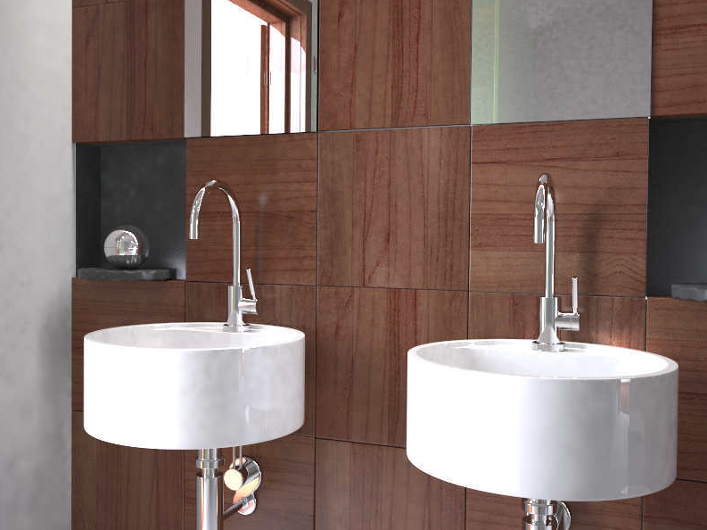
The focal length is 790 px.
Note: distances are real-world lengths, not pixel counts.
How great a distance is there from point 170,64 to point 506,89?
2.45ft

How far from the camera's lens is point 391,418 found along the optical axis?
5.23 ft

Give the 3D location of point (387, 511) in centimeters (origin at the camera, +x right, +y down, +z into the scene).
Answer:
(7, 50, 160)

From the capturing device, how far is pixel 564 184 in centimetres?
147

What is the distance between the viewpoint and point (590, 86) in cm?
144

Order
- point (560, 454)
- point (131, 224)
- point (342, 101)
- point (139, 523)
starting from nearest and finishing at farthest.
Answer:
point (560, 454), point (342, 101), point (139, 523), point (131, 224)

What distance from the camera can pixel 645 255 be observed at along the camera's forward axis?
4.68ft

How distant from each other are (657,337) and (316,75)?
2.71ft

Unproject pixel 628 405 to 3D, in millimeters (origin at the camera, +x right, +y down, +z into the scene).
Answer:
(374, 191, 1101)

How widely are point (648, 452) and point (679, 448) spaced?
13.5 inches

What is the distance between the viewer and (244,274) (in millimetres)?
1695

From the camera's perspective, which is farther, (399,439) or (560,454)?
(399,439)

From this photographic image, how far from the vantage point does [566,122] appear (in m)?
1.46

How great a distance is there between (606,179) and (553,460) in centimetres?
58

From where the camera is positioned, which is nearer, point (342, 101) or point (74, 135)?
point (342, 101)

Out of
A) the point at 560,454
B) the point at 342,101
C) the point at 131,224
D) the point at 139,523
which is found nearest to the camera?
the point at 560,454

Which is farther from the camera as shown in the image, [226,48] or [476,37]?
[226,48]

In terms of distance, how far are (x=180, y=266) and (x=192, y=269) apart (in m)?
0.16

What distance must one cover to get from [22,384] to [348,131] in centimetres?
90

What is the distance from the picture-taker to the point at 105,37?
1798 mm

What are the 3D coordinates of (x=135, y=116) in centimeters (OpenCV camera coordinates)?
(-50, -34, 178)

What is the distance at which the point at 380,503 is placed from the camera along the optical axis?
1.61 metres

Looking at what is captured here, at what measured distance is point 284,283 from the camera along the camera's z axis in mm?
1664
